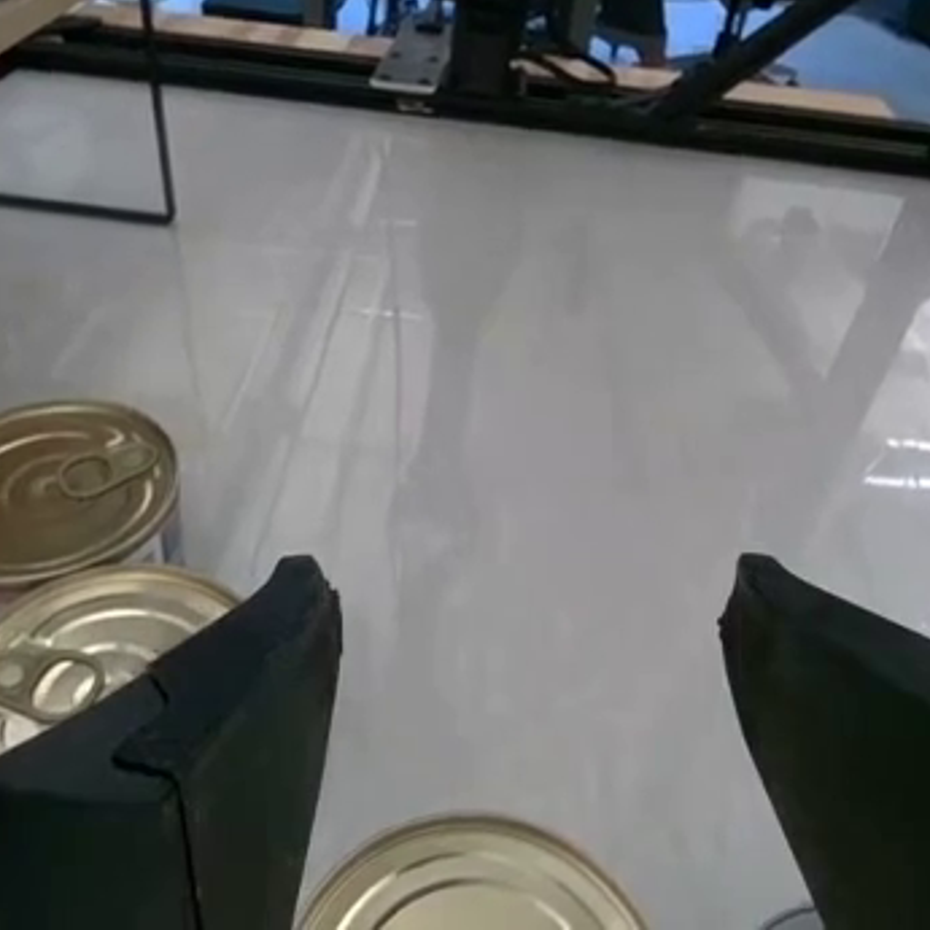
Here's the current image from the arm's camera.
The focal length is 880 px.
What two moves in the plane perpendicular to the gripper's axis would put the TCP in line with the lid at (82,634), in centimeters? left: 11.4 cm / down: 7.6 cm
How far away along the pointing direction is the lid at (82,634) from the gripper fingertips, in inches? about 4.6 in
